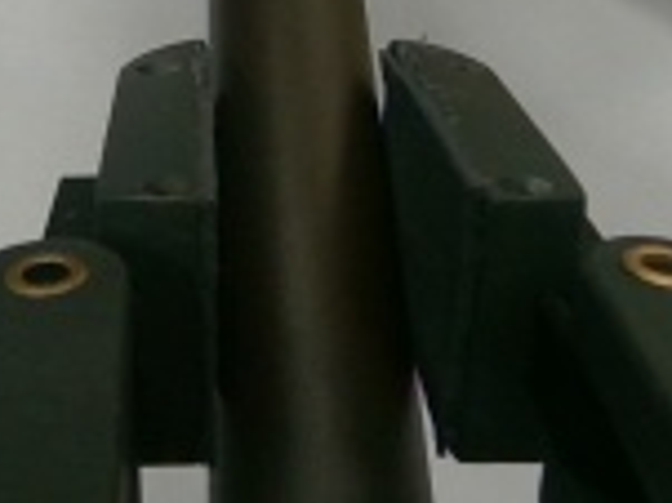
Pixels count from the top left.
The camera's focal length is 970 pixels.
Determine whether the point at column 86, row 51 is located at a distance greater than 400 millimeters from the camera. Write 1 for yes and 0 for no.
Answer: 0
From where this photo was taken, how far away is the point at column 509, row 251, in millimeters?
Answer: 73 millimeters
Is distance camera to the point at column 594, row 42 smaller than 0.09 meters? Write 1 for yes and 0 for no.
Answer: 0
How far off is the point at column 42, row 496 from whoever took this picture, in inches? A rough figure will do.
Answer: 2 inches
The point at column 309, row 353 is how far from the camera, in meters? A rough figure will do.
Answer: 0.08 meters
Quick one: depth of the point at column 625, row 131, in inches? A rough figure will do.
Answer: 8 inches
